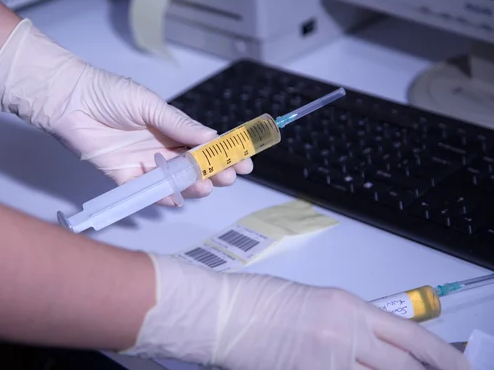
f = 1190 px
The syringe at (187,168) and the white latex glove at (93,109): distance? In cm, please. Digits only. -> 10.0
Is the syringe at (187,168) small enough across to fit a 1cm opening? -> No
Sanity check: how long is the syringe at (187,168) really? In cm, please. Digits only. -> 19.4
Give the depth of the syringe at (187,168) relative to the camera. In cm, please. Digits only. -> 74.1
